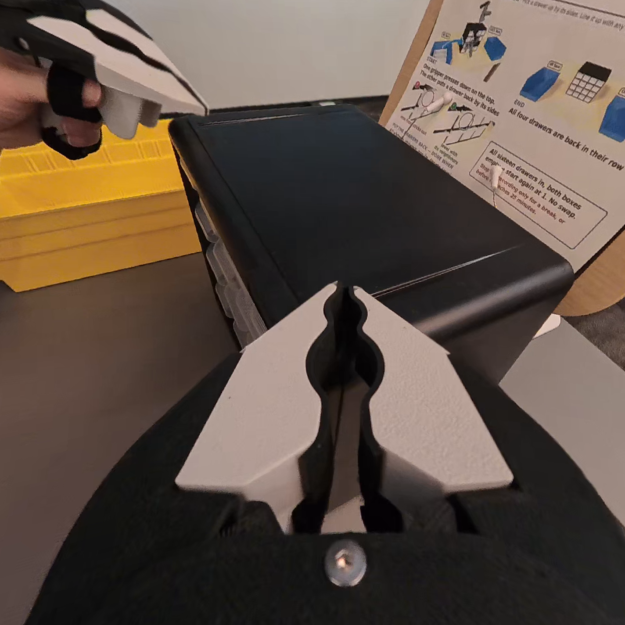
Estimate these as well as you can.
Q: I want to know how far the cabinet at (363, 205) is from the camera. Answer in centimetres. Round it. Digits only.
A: 21
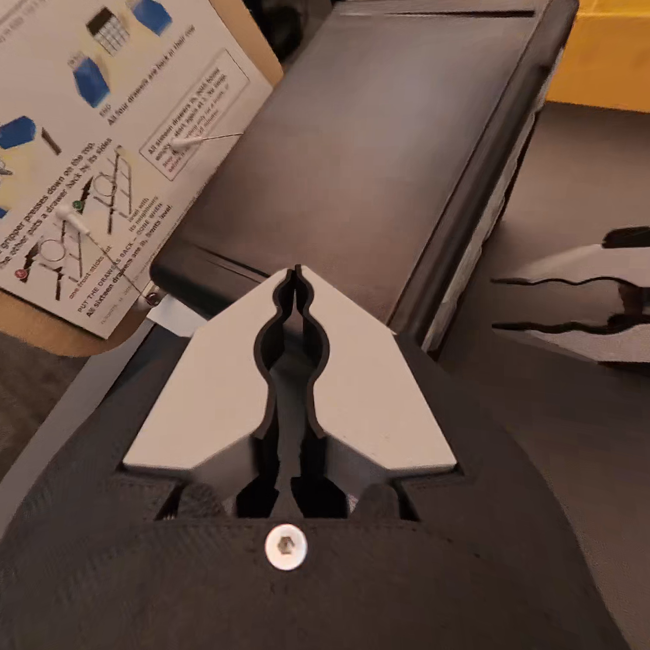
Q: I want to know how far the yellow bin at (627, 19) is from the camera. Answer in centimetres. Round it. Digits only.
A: 33
